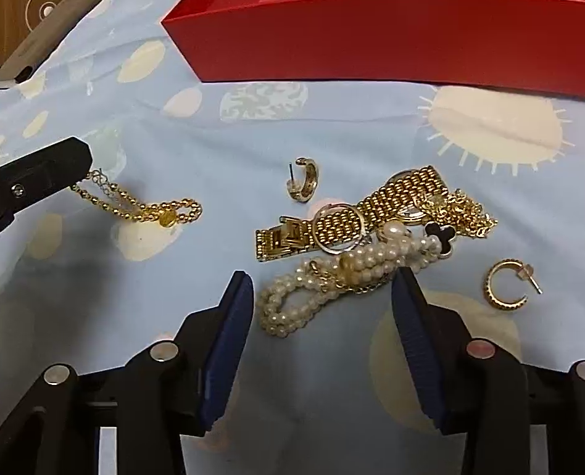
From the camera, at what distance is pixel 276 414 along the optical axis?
0.121 metres

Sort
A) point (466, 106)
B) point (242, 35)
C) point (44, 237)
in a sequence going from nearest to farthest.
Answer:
point (466, 106), point (242, 35), point (44, 237)

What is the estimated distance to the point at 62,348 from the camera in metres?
0.164

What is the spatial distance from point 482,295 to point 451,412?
2.33 inches

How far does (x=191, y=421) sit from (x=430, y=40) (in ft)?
0.506

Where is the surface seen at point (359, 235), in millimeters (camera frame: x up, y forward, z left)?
(1, 138, -24)

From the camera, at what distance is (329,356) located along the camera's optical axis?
0.406ft

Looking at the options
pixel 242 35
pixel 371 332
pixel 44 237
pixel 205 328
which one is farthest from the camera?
pixel 44 237

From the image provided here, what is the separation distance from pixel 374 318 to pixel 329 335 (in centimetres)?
1.6

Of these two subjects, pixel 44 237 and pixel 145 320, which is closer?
pixel 145 320

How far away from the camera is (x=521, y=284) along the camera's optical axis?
110 mm

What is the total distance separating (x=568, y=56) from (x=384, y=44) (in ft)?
0.263

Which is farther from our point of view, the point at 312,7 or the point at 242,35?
the point at 242,35

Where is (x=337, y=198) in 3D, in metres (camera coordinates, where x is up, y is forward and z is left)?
(0.015, 0.149, -0.018)

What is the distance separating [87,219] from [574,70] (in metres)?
0.255

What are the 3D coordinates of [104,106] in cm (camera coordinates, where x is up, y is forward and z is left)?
(9.3, 24.9, 14.4)

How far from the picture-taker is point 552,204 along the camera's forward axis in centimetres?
11.6

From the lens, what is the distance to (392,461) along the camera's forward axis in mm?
102

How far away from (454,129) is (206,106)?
0.447 feet

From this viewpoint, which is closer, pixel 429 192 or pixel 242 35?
pixel 429 192

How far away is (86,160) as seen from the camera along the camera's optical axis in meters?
0.145

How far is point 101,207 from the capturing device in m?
0.195

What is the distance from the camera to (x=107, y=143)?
0.732 feet
